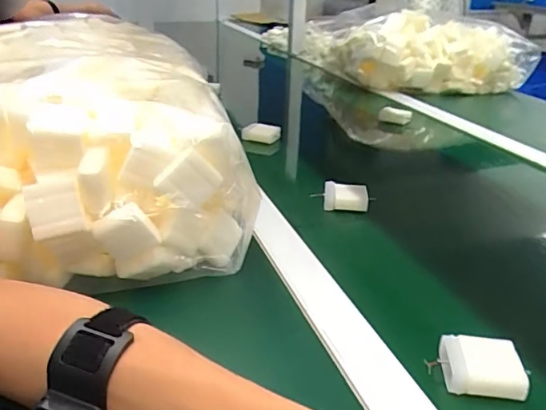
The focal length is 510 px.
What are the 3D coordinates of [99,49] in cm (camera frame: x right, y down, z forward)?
(-18.4, -16.6, 54.1)

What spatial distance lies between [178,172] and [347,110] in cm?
84.3

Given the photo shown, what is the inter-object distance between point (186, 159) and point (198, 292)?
0.156m

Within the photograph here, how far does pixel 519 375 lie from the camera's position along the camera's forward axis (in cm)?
32.5

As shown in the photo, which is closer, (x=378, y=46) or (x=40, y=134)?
(x=40, y=134)

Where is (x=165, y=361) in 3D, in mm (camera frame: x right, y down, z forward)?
(-58, 84, 272)

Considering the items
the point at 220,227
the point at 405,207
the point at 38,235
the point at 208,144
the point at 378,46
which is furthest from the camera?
the point at 378,46

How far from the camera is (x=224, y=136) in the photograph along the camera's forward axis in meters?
0.407

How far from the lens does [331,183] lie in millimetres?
595

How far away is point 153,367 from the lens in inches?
10.45

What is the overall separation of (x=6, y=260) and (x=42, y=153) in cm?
8.4

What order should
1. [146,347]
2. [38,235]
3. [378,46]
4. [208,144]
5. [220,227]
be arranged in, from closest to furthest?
1. [146,347]
2. [38,235]
3. [208,144]
4. [220,227]
5. [378,46]

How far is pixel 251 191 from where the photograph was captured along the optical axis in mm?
464

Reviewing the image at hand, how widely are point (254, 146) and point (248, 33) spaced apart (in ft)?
4.368

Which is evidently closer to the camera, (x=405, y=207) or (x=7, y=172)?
(x=7, y=172)

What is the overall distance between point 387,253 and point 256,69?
3.472 ft

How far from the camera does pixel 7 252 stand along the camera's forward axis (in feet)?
1.224

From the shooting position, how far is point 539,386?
0.337 meters

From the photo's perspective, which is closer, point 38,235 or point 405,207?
point 38,235

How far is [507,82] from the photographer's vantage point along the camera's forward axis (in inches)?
45.28

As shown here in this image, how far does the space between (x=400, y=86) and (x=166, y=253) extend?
845mm

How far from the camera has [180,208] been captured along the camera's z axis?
0.400 metres

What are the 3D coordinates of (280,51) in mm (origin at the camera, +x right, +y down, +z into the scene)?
(24, -485, 1609)
